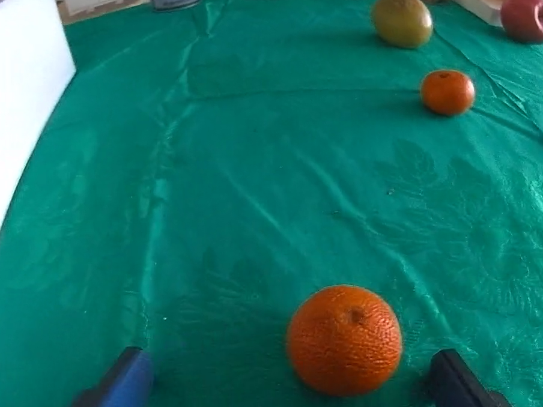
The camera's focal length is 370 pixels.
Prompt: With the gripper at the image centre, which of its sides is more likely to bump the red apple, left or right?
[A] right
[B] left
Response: [A]

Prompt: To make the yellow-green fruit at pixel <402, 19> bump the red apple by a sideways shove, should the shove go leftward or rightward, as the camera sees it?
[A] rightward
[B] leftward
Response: [A]

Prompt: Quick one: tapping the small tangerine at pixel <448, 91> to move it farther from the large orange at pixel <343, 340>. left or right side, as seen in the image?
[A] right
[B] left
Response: [B]

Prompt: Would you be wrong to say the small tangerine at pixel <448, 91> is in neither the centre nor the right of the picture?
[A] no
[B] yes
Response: [B]

